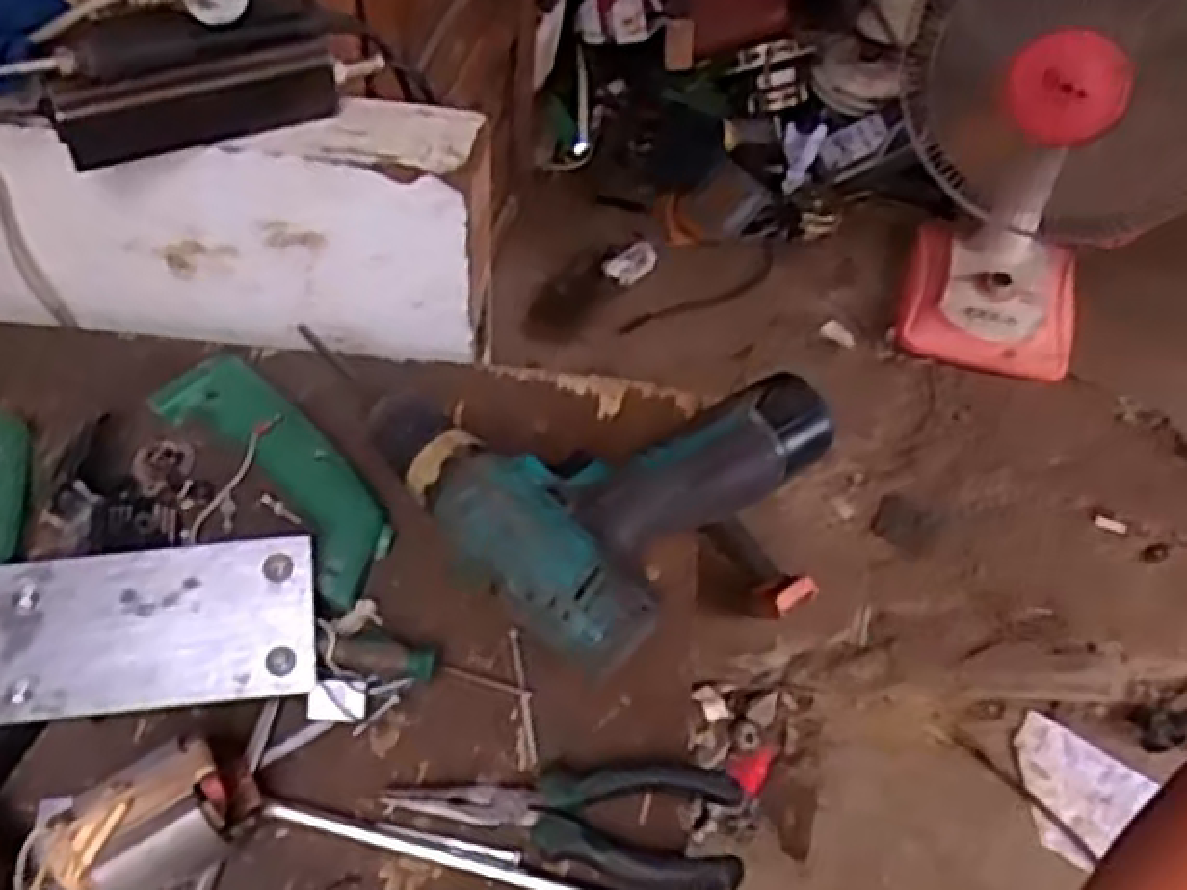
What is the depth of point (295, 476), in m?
0.61
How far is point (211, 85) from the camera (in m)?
0.58
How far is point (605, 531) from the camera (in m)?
0.57
